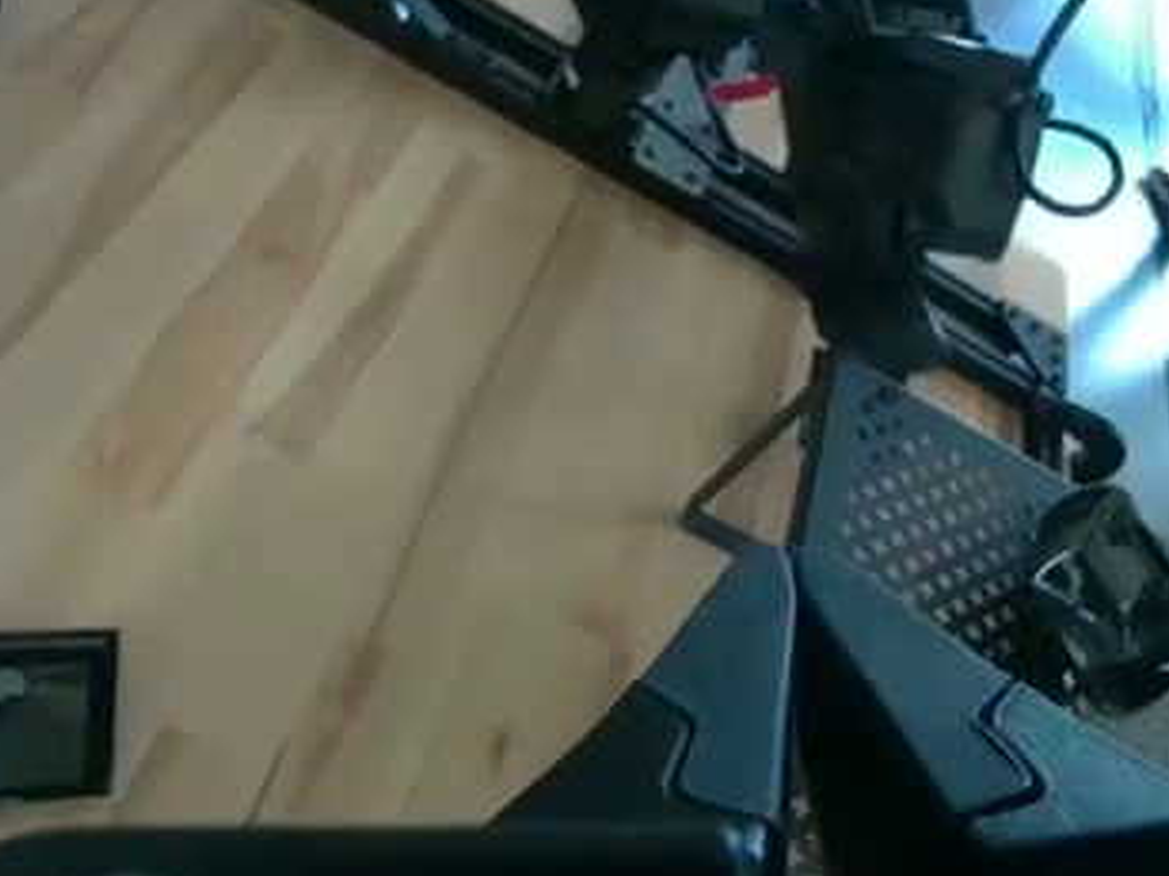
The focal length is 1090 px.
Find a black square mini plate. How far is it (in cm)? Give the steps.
Location: (18, 691)
Edges: (9, 634), (9, 801)
Apparent span = 801 - 634 = 167 px
Actual span ≈ 5.9 cm
Distance from the camera = focal length · actual span / apparent span = 1090 · 5.9 / 167 = 38.5 cm
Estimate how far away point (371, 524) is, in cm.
49.6
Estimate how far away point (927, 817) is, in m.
0.064
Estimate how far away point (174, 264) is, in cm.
51.6
